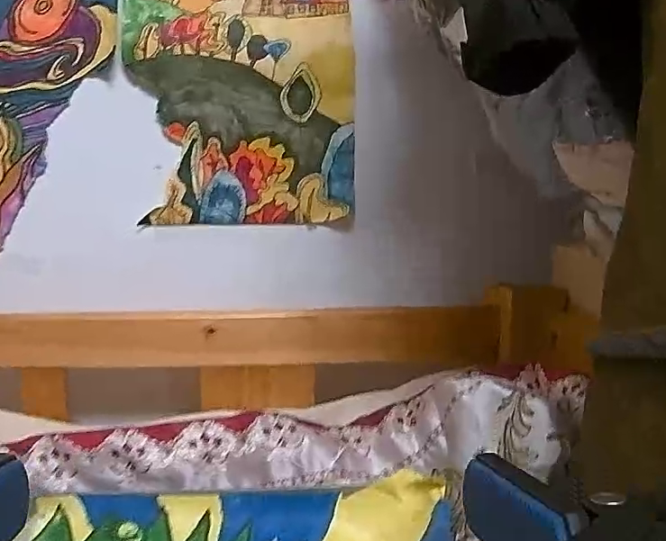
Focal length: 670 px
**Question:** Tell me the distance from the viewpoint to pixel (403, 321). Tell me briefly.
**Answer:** Looks like 0.708 m.

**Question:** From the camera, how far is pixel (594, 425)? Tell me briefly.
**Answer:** Maybe 0.341 m.

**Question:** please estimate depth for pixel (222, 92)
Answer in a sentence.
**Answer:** I'd estimate 0.721 m.

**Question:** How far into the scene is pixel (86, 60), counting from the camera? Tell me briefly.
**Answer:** Around 0.693 m.

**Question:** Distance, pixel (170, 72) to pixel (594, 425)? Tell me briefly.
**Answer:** About 0.574 m, straight-line.

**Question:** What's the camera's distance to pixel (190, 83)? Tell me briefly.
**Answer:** 0.715 m from the camera.

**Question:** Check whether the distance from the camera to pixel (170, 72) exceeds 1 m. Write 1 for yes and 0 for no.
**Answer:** 0

